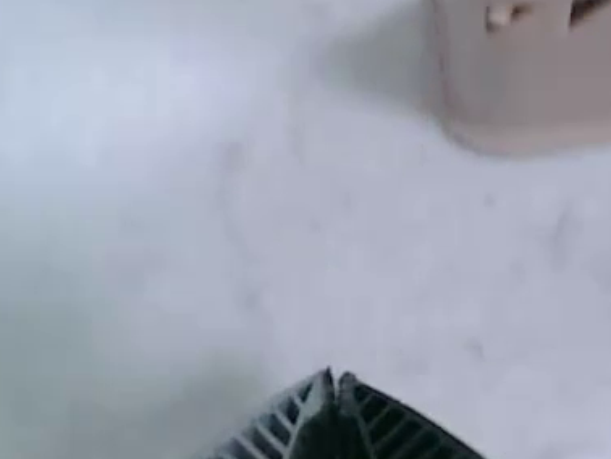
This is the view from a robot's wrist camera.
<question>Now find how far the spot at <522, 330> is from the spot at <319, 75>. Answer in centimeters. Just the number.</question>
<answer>9.2</answer>
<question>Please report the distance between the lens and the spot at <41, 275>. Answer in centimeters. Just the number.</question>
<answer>20.7</answer>
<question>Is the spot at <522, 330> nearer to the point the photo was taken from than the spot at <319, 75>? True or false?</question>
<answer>true</answer>
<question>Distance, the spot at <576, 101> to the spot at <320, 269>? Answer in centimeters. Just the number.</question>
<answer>7.8</answer>
